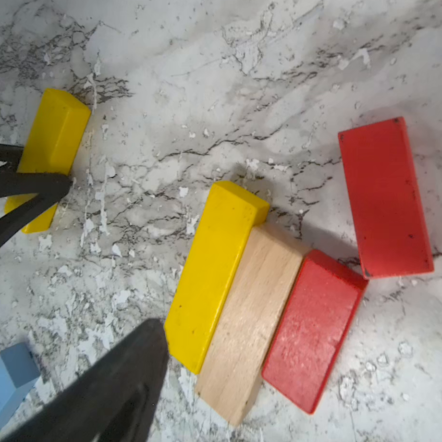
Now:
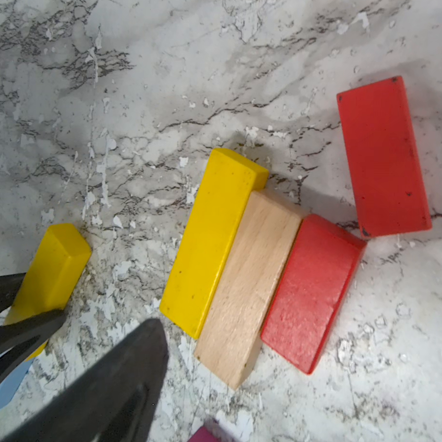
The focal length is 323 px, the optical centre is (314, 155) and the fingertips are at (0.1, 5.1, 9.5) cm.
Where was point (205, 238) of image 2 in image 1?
[205, 273]
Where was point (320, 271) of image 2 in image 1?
[322, 310]
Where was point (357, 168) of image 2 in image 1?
[359, 208]
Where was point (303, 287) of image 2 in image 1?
[305, 325]
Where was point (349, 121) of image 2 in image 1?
[351, 160]
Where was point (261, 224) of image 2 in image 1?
[262, 260]
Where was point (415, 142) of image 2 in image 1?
[417, 182]
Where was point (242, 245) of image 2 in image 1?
[243, 281]
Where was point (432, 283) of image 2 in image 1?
[434, 322]
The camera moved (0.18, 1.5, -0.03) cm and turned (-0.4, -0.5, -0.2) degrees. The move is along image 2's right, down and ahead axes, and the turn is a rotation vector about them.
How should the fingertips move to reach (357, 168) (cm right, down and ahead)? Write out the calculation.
Match in image 1: (359, 208)
Lens distortion: small, but non-square pixels can throw off triangulation
Depth by eye ~ 14.1 cm
Right of the camera = (x - centre x) * depth / focal length = (357 - 314) * 14.1 / 323 = 1.9 cm
Down from the camera = (y - centre y) * depth / focal length = (168 - 155) * 14.1 / 323 = 0.6 cm
Offset = (right, down, depth) - fingertips = (1.9, 0.6, 14.1) - (0.1, 5.1, 9.5) = (1.8, -4.5, 4.6) cm
Is that point where the fingertips would close? no
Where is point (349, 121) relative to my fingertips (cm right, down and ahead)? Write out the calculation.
Match in image 1: (351, 160)
Lens distortion: small, but non-square pixels can throw off triangulation
Depth by eye ~ 14.3 cm
Right of the camera = (x - centre x) * depth / focal length = (349 - 314) * 14.3 / 323 = 1.5 cm
Down from the camera = (y - centre y) * depth / focal length = (121 - 155) * 14.3 / 323 = -1.5 cm
Offset = (right, down, depth) - fingertips = (1.5, -1.5, 14.3) - (0.1, 5.1, 9.5) = (1.4, -6.6, 4.8) cm
Is that point where the fingertips would close? no
